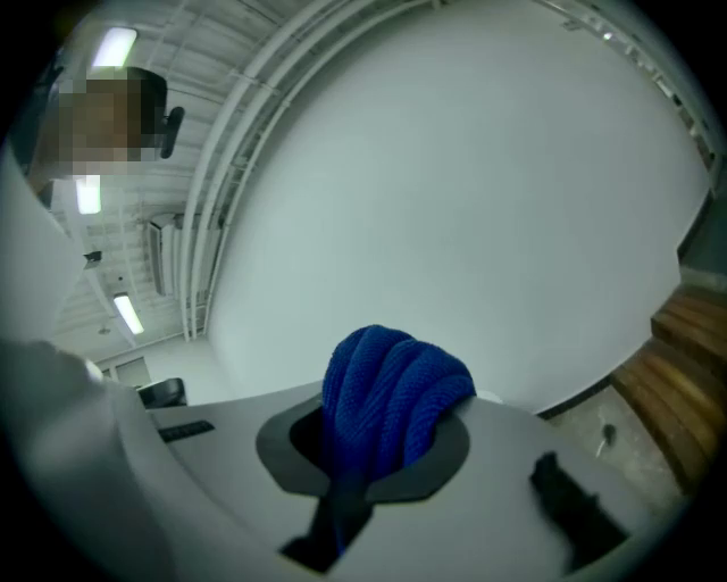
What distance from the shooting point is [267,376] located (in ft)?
5.627

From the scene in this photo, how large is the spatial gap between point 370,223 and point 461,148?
0.545m

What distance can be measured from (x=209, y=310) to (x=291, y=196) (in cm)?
288.2

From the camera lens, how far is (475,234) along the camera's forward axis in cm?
60.6

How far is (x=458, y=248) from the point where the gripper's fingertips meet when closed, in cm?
70.5

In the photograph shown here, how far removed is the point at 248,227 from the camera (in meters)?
1.385

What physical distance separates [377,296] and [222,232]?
2.000 meters

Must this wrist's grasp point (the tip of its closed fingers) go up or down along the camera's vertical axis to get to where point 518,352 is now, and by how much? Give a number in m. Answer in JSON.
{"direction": "down", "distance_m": 0.216}

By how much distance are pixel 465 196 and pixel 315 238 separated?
0.831m

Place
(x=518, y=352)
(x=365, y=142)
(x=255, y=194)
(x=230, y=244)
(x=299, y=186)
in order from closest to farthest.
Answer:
(x=518, y=352)
(x=365, y=142)
(x=299, y=186)
(x=255, y=194)
(x=230, y=244)

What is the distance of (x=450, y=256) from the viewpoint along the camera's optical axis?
2.198ft

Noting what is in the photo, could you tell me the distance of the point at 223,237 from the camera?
1499mm

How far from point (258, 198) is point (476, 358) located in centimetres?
191.7

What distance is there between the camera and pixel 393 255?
79.2 cm

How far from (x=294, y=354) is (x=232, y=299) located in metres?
1.258

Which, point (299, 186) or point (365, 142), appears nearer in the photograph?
point (365, 142)

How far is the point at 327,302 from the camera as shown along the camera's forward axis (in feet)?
3.419

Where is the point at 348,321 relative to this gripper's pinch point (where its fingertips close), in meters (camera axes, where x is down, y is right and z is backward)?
(0.124, -0.093, -0.880)

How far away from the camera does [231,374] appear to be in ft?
8.212

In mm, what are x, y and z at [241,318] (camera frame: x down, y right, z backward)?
(337, -1483, -1783)

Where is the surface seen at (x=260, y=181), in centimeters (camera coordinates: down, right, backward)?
(-95.7, -91.5, -121.6)

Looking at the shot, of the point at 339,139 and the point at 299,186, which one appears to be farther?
the point at 299,186

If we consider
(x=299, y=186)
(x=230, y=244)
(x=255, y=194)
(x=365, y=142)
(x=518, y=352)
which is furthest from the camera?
(x=230, y=244)

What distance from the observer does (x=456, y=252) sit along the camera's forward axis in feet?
2.152

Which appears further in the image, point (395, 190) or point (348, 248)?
point (348, 248)

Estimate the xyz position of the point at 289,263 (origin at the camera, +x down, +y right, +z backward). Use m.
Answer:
(-0.198, -0.548, -1.166)

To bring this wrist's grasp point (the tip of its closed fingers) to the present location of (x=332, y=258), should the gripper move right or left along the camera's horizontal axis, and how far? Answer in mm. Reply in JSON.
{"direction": "left", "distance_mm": 184}
